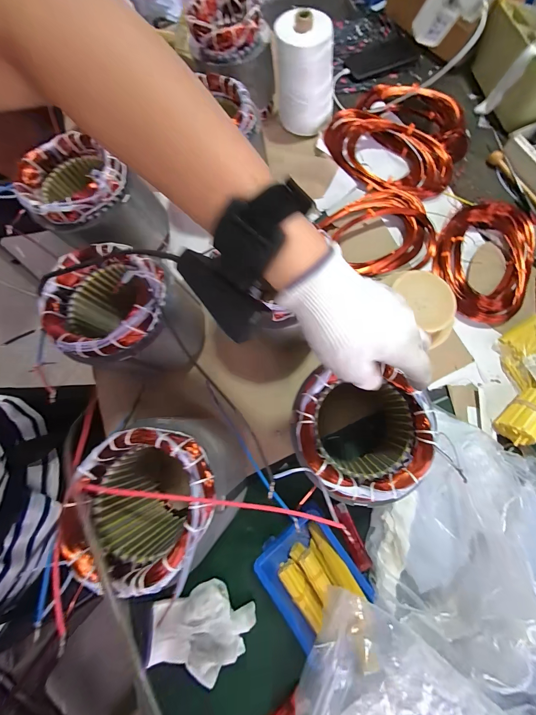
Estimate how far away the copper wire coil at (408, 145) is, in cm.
57.0
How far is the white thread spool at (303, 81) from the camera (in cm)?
53.5
